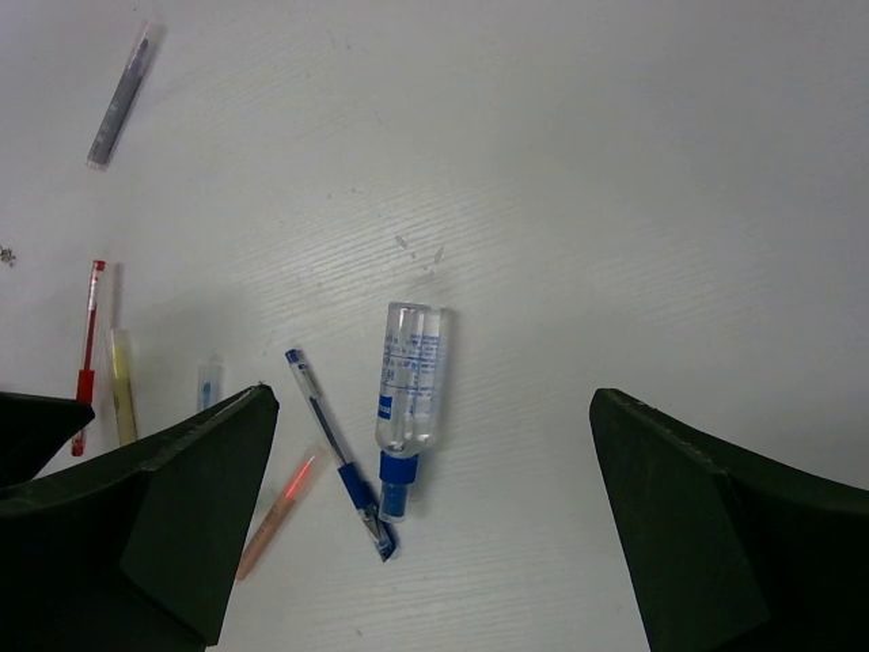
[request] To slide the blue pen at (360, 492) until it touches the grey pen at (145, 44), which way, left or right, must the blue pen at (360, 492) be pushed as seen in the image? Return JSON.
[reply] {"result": "left"}
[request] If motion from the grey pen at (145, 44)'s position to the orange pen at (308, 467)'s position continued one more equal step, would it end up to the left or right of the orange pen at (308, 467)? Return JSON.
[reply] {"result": "right"}
